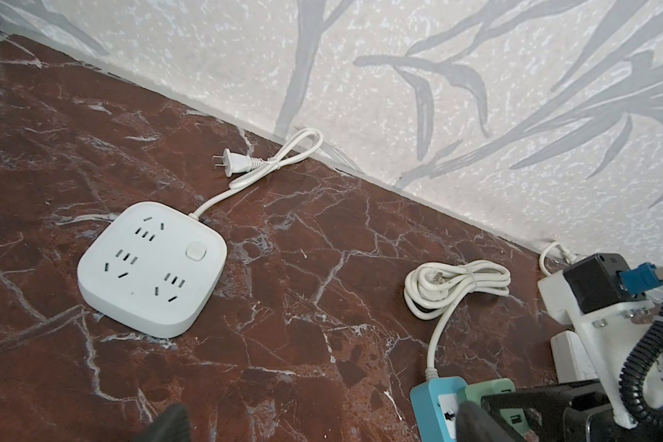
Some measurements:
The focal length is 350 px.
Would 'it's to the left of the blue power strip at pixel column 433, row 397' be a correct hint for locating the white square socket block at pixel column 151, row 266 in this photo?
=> yes
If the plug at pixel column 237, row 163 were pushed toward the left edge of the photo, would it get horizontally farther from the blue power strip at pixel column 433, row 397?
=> yes
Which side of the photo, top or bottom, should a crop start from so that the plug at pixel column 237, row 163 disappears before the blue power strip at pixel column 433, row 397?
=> top
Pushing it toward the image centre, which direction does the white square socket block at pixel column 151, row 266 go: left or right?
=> right
